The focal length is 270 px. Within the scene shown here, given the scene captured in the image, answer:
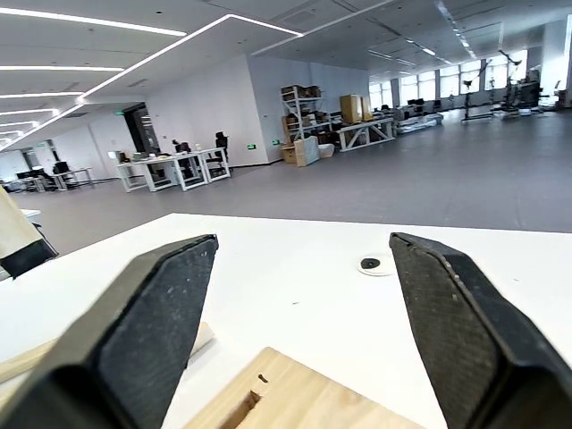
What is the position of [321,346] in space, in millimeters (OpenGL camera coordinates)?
(22, -110, -252)

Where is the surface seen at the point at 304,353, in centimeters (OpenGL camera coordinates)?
(0.7, -11.5, -24.8)

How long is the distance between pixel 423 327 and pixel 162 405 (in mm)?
71

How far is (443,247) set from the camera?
7.6 cm

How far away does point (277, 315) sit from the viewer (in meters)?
0.30

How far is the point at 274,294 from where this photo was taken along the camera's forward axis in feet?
1.13

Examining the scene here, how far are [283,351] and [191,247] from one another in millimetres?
206

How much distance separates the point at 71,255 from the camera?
65.9 centimetres

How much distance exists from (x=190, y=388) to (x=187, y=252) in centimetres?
21.4

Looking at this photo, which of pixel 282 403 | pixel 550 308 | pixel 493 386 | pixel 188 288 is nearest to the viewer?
pixel 493 386

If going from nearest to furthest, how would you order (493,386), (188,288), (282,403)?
(493,386)
(188,288)
(282,403)

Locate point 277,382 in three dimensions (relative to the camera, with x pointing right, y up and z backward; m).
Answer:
(-0.014, -0.109, -0.192)

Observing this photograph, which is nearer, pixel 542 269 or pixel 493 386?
pixel 493 386

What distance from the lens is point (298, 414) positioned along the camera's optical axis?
0.551ft

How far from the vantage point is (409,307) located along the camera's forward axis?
88 millimetres

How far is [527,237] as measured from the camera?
357mm

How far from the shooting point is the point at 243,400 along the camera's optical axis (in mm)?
186

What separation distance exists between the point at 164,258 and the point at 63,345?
2.5 cm

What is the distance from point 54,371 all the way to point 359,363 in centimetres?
22.3

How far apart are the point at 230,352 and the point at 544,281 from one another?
325 millimetres

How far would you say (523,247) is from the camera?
338 millimetres

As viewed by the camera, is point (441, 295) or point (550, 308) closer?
point (441, 295)
